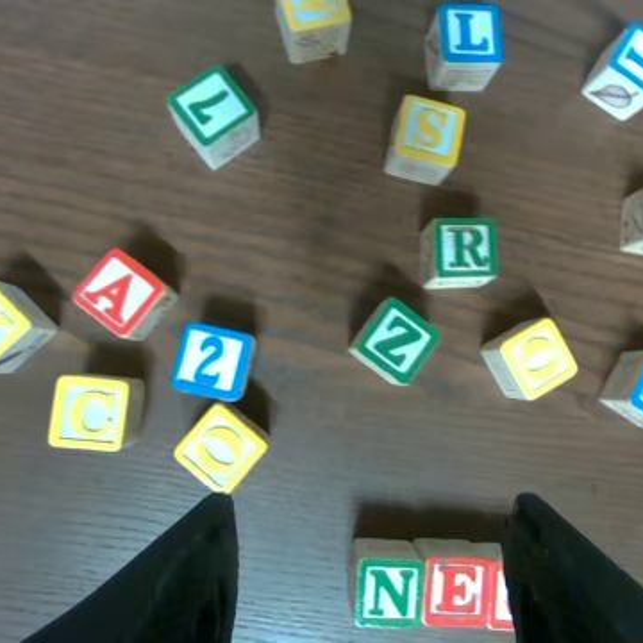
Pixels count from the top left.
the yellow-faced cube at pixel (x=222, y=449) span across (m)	0.030
